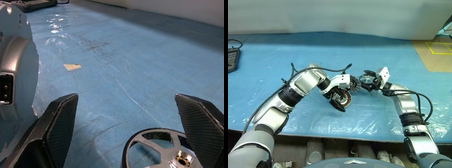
camera range to the spoked rotor at (181, 161) ... 106 mm
the spot at (143, 76) distance from viewpoint ... 231 mm
sensor-to-spot at (199, 55) distance ... 290 mm
the spot at (195, 74) z-depth ... 236 mm
